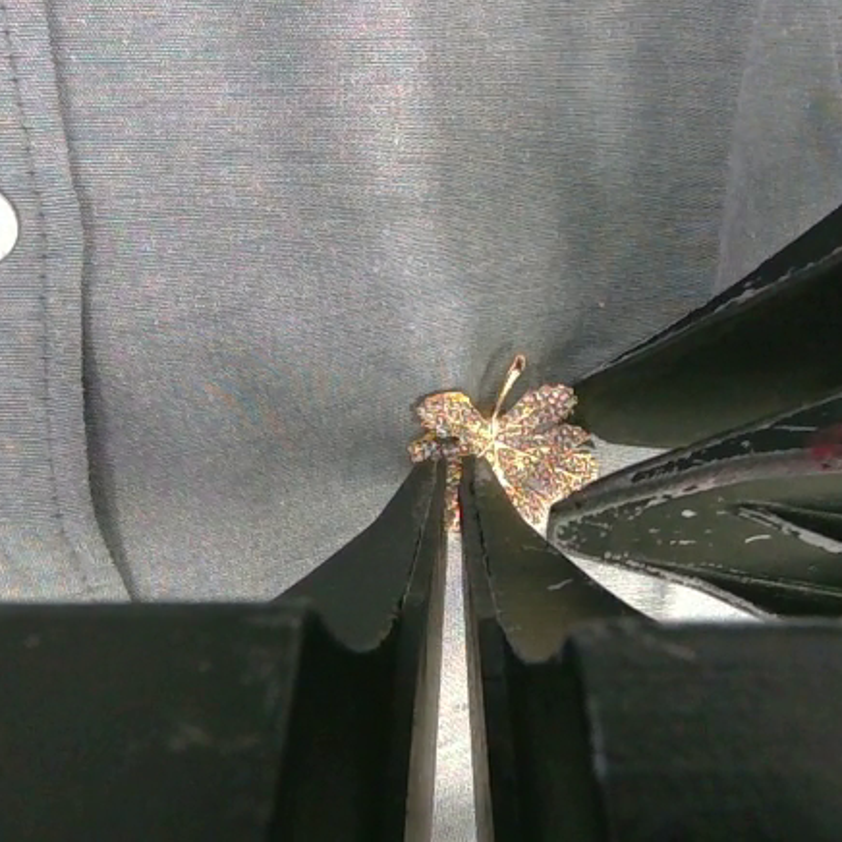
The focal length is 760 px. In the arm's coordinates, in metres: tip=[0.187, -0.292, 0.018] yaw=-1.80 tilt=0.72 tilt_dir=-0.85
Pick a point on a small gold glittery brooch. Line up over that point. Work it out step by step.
Small gold glittery brooch: pixel (541, 456)
Where the gripper would land: (439, 466)
Gap right in the picture ≈ 0.020 m
Gap up in the picture ≈ 0.001 m
Picture right, in the arm's axes = (cos(yaw), sin(yaw)) = (cos(-1.80), sin(-1.80)) = (-0.227, -0.974)
Picture up, in the arm's axes = (-sin(yaw), cos(yaw)) = (0.974, -0.227)
Move = gap right × picture right + gap up × picture up = 0.020 × (-0.227, -0.974) + 0.001 × (0.974, -0.227) = (-0.004, -0.020) m
Target = tip + move = (0.187, -0.292) + (-0.004, -0.020) = (0.183, -0.312) m
Length of the move = √((-0.004)² + (-0.020)²) = 0.02040 m
Lined up before moving (within 0.02 m)? 0.02040 ≥ 0.02, so no
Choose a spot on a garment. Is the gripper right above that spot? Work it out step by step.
Garment: pixel (327, 165)
Where the gripper would land: (439, 466)
Gap right in the picture ≈ -0.021 m
Gap up in the picture ≈ 0.060 m
Picture right, in the arm's axes = (cos(yaw), sin(yaw)) = (cos(-1.80), sin(-1.80)) = (-0.227, -0.974)
Picture up, in the arm's axes = (-sin(yaw), cos(yaw)) = (0.974, -0.227)
Move = gap right × picture right + gap up × picture up = -0.021 × (-0.227, -0.974) + 0.060 × (0.974, -0.227) = (0.063, 0.007) m
Target = tip + move = (0.187, -0.292) + (0.063, 0.007) = (0.250, -0.285) m
Length of the move = √(0.063² + 0.007²) = 0.063 m
Lined up (within 0.02 m)? 0.063 ≥ 0.02, so no
